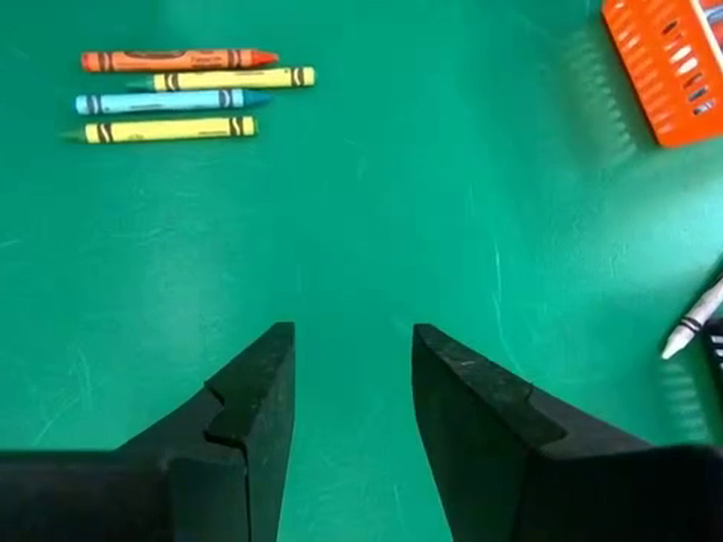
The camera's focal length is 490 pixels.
Input: Of the spot at pixel x=366, y=410 and the spot at pixel x=658, y=110, which one is farther from the camera?
Output: the spot at pixel x=658, y=110
Input: Tell me how far into the scene the spot at pixel x=437, y=350 sits, measured from the camera.
Output: 92 millimetres
Input: How far away from the viewer does the spot at pixel x=580, y=71 sit?
Output: 280 millimetres
Input: Could you estimate how far the spot at pixel x=658, y=38 is from the camera?
Output: 255 millimetres
Input: Given 150 millimetres, is the spot at pixel x=547, y=225 nearer the camera than that? True or false?
Output: false
Input: Distance from camera to the spot at pixel x=380, y=109: does it exceed 380 millimetres? True or false?
Output: false
Input: Estimate the true distance between the spot at pixel x=547, y=225 and the spot at pixel x=580, y=71.
Output: 92 millimetres
